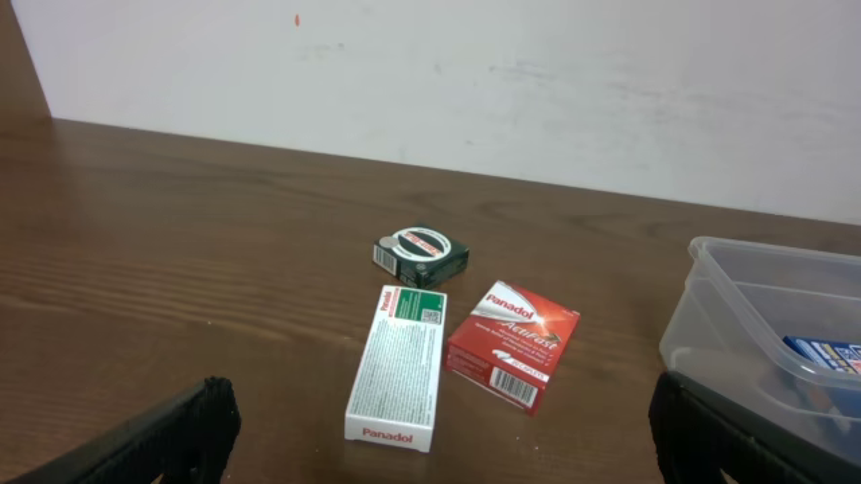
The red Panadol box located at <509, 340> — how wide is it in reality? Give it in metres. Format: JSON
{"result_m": 0.069}
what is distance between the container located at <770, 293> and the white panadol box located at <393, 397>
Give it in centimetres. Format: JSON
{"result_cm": 30.5}
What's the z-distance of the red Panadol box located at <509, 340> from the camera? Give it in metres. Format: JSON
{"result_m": 0.301}
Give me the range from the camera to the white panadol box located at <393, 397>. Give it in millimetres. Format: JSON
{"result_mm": 257}
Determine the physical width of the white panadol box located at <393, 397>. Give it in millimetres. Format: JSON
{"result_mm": 50}
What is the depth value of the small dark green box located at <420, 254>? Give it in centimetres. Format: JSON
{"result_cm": 38.1}
